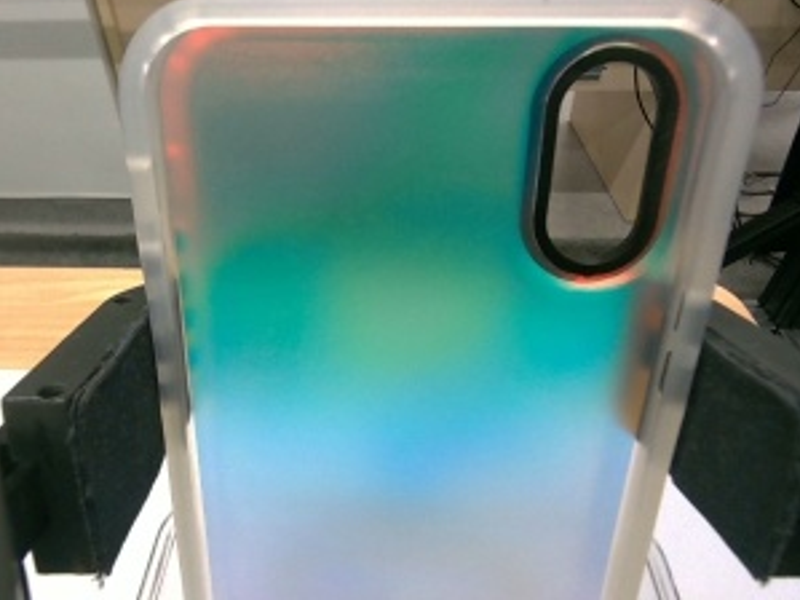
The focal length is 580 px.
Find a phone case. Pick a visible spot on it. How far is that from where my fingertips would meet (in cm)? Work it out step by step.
Where the fingertips would meet: at (394, 322), depth ≈ 11.2 cm
Phone case: at (408, 365), depth ≈ 8.0 cm
Ahead = object depth - fingertip depth = 8.0 - 11.2 = -3.2 cm
Right of the fingertips ≈ -0.1 cm
Down from the fingertips ≈ 0.4 cm
Total distance = sqrt(ahead^2 + right^2 + down^2) = sqrt((-3.2)^2 + (-0.1)^2 + 0.4^2) = 3.2 cm
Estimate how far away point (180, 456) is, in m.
0.084
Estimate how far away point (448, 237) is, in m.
0.073
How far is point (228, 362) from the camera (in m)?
0.080
